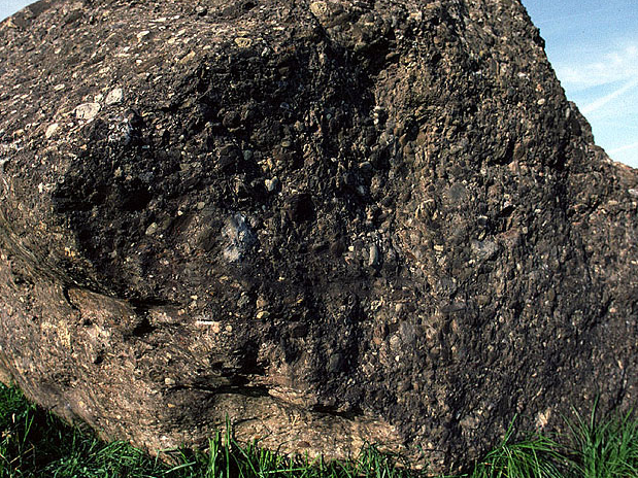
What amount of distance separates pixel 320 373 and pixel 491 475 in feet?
3.76

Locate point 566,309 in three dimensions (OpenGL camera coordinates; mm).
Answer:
(1488, -422, -3232)

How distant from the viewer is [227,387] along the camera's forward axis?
269cm

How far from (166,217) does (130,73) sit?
73 cm

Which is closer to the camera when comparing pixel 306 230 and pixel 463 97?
pixel 306 230

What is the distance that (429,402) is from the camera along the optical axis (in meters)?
2.75

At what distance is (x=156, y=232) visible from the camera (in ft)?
7.61

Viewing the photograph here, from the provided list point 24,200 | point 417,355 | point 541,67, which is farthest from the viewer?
point 541,67

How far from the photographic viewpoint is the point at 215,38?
8.01 ft

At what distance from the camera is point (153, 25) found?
2663 mm

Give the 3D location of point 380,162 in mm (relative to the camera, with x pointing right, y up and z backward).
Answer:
(347, 435, -2938)

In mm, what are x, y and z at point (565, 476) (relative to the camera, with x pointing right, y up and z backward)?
(1413, -1362, -3129)

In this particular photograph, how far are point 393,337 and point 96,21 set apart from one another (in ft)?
8.24

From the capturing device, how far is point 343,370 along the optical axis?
8.58 ft

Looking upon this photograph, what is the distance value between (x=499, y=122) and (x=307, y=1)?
1.35 meters

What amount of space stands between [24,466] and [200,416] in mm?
1018

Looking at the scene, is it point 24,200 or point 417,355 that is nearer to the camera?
point 24,200

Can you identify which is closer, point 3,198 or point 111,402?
point 3,198

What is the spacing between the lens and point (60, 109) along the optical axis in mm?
2367

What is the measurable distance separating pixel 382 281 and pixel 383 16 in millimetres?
1478

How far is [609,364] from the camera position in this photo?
3.48 m

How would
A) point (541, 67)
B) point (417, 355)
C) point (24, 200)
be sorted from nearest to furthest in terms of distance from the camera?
point (24, 200), point (417, 355), point (541, 67)

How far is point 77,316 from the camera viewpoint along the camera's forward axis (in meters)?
2.81
